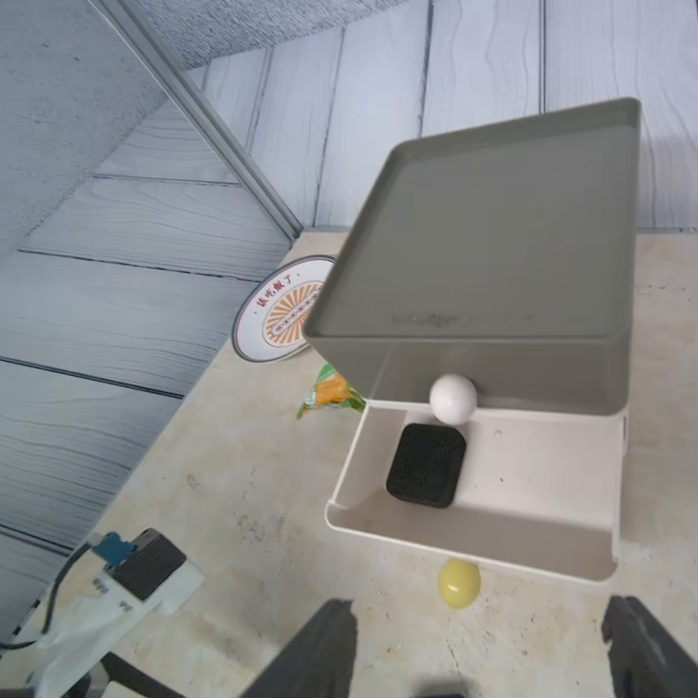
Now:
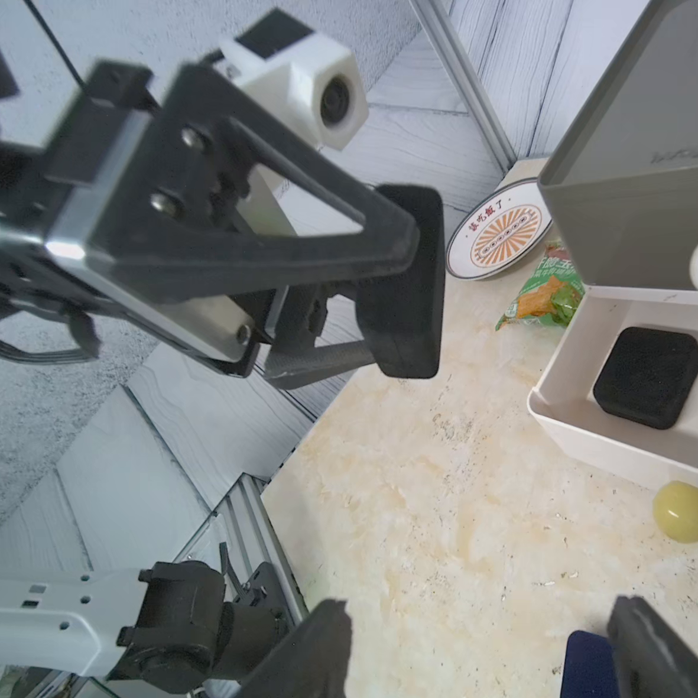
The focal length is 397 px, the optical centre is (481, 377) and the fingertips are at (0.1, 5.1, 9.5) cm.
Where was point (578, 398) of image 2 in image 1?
[376, 490]
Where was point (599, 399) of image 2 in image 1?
[391, 492]
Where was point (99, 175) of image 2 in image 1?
out of view
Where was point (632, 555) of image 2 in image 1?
[443, 610]
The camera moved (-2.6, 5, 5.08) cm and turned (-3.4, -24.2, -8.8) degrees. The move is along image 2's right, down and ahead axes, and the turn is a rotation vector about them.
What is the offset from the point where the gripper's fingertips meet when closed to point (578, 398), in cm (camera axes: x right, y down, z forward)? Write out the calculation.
Same point in image 1: (376, 490)
Lens distortion: small, but non-square pixels can throw off triangulation
Estimated depth ≈ 28.5 cm
Right of the camera = (x − centre x) × depth / focal length = (578 − 481) × 28.5 / 397 = 7.0 cm
Down from the camera = (y − centre y) × depth / focal length = (398 − 377) × 28.5 / 397 = 1.5 cm
From the fingertips = (right, down, depth) − fingertips = (7.0, 1.5, 28.5) − (0.1, 5.1, 9.5) = (6.9, -3.6, 19.0) cm
Between the fingers? no
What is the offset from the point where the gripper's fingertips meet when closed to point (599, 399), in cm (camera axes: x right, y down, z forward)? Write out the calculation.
Same point in image 1: (391, 492)
Lens distortion: small, but non-square pixels can throw off triangulation
Estimated depth ≈ 27.1 cm
Right of the camera = (x − centre x) × depth / focal length = (599 − 481) × 27.1 / 397 = 8.1 cm
Down from the camera = (y − centre y) × depth / focal length = (399 − 377) × 27.1 / 397 = 1.5 cm
From the fingertips = (right, down, depth) − fingertips = (8.1, 1.5, 27.1) − (0.1, 5.1, 9.5) = (8.0, -3.6, 17.6) cm
Between the fingers? no
